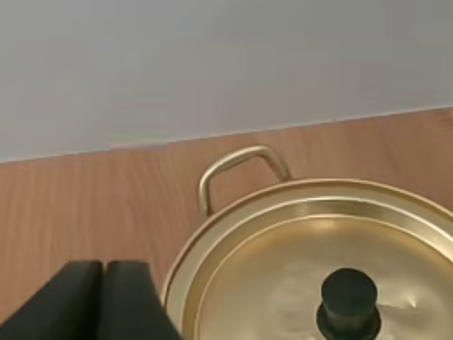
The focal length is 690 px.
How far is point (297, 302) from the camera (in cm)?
31.2
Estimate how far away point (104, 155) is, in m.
0.50
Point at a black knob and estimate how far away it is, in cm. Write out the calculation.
Position in the image: (348, 316)
Edges: (318, 308), (376, 308)
Span in pixels = 376 - 318 = 58 px
Actual span ≈ 2.4 cm
Distance from the camera = focal length · actual span / span in pixels = 690 · 2.4 / 58 = 28.6 cm
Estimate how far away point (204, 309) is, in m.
0.32
